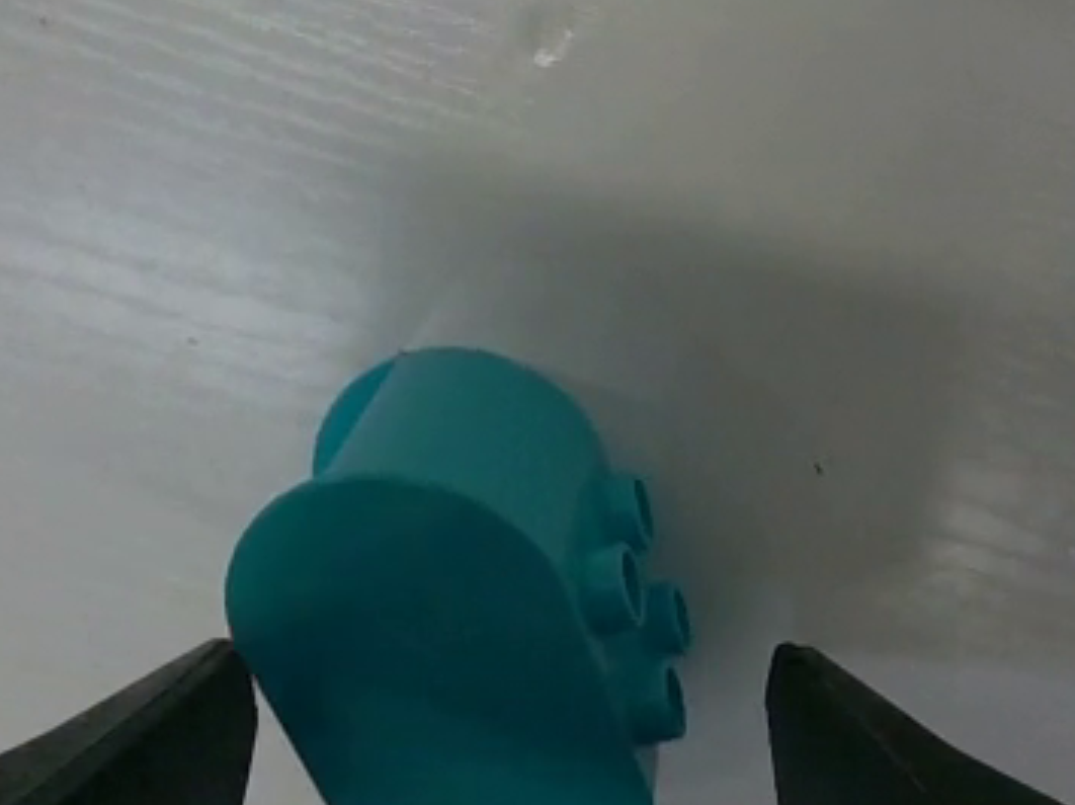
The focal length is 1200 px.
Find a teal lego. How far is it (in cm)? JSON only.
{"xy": [460, 642], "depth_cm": 12.2}
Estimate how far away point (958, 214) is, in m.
0.125
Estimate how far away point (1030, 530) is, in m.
0.142
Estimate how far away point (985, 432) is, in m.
0.137
